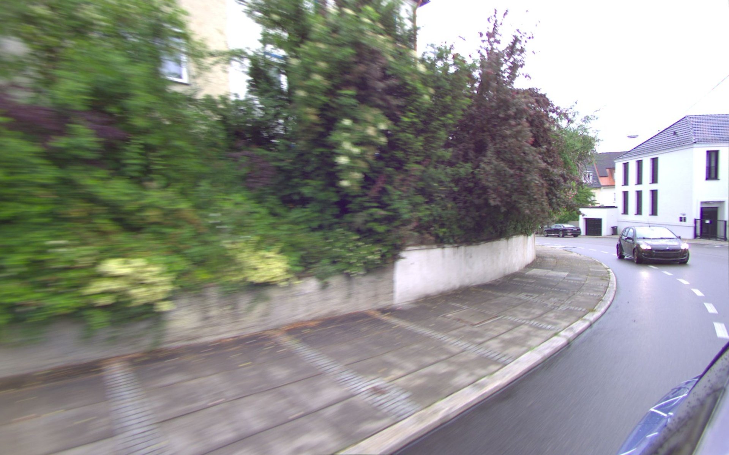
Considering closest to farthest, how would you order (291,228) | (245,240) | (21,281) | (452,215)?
1. (21,281)
2. (245,240)
3. (291,228)
4. (452,215)

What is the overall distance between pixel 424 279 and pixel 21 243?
554cm

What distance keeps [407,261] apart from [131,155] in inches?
172

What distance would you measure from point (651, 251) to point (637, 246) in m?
0.85

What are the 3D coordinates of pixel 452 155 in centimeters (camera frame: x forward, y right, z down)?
(801, 196, -139)

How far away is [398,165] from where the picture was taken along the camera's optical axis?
5972 mm

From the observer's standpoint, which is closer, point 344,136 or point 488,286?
point 344,136

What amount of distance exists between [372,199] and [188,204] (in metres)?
2.60

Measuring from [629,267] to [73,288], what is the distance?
15.6m

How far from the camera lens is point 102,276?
3464mm

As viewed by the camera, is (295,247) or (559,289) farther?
(559,289)

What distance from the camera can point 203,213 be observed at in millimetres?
5171

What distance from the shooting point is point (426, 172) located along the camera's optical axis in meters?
7.32

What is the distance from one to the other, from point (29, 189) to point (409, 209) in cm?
467

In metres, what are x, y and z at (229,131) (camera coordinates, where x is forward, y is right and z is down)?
(7.20, -2.48, -1.70)

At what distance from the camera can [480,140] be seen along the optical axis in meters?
8.75

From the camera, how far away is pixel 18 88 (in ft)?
11.9

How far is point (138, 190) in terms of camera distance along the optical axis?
423 centimetres

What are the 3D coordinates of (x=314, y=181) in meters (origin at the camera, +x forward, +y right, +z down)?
(5.93, -0.70, -0.63)

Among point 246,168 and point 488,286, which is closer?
point 246,168

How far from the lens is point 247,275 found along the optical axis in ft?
14.7

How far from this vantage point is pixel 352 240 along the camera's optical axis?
5.64 m

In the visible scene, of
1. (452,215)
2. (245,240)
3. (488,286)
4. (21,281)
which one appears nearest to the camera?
(21,281)
